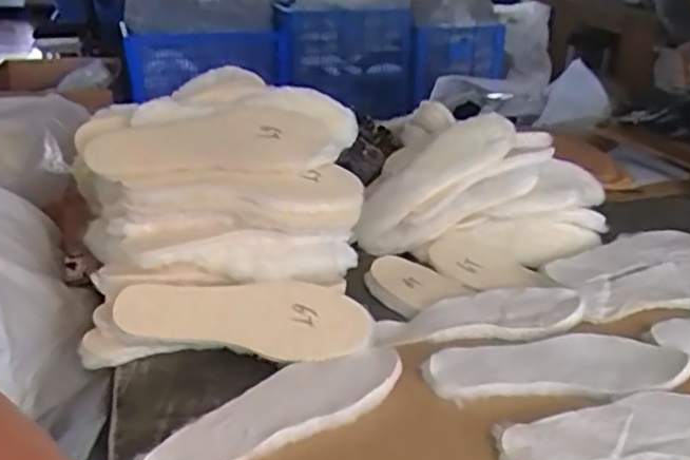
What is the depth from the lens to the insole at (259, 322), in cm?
78.2
